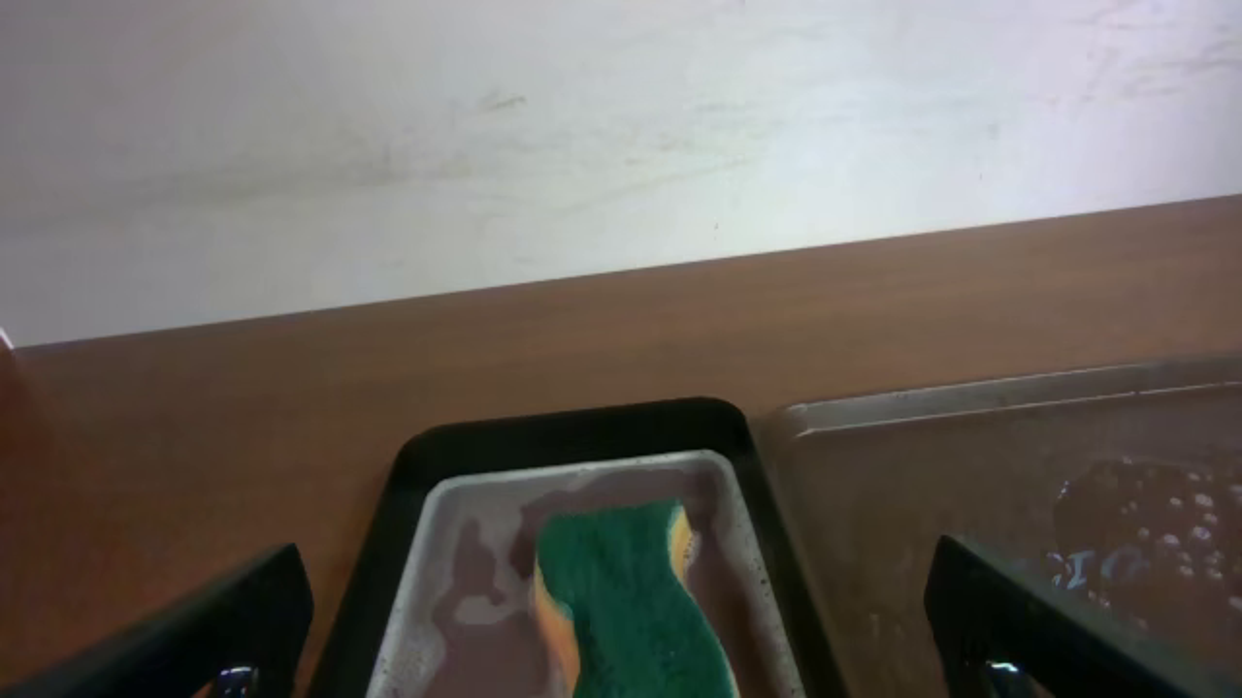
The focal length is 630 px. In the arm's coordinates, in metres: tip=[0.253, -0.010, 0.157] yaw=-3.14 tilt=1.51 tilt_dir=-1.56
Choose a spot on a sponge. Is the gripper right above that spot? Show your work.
Sponge: at (623, 623)
Going straight down, the gripper lands: below the image
Error right in the image ≈ -0.012 m
Error up in the image ≈ 0.095 m
Image right, in the arm's axes = (cos(yaw), sin(yaw)) = (cos(-3.14), sin(-3.14)) = (-1.000, -0.002)
Image up, in the arm's axes = (-sin(yaw), cos(yaw)) = (0.002, -1.000)
Move = error right * image right + error up * image up = -0.012 * (-1.000, -0.002) + 0.095 * (0.002, -1.000) = (0.012, -0.095) m
New position = tip + move = (0.253, -0.010) + (0.012, -0.095) = (0.265, -0.105) m
Length of the move = sqrt(0.012^2 + (-0.095)^2) = 0.096 m
Lined up (within 0.02 m)? 0.096 >= 0.02, so no
